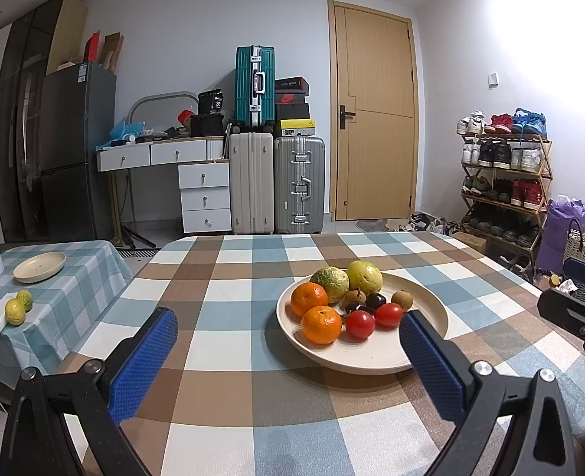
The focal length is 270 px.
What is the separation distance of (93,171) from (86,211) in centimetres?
31.9

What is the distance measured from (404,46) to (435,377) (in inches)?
133.26

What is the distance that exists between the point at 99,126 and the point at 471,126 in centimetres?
294.3

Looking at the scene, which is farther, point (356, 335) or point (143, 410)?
point (356, 335)

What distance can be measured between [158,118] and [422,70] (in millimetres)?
2914

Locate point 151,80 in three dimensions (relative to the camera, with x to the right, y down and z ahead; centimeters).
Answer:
(-136.7, -153.2, 200.4)

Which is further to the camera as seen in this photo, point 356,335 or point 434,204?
point 434,204

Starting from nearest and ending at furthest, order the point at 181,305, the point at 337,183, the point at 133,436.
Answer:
the point at 133,436 < the point at 181,305 < the point at 337,183

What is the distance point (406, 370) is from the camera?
24.3 cm

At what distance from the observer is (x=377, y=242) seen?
631mm

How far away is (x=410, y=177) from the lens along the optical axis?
2.731 meters

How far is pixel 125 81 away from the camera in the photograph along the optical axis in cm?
195.1

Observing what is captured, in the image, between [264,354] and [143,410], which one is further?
[264,354]

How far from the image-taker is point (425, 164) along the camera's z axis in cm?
270.6

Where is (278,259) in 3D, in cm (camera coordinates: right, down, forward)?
(-2.8, 4.3, 53.1)

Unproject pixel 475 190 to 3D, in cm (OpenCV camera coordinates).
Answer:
(139.3, -34.8, 166.0)

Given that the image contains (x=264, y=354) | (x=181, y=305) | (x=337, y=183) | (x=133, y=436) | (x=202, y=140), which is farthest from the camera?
(x=337, y=183)

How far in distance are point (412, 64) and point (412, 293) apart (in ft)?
10.217

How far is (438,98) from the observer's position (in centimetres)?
231.9

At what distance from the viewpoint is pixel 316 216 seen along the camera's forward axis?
212.6 cm

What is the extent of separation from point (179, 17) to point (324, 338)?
304.4 centimetres

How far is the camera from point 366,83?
2.364 m

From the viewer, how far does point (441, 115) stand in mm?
2324
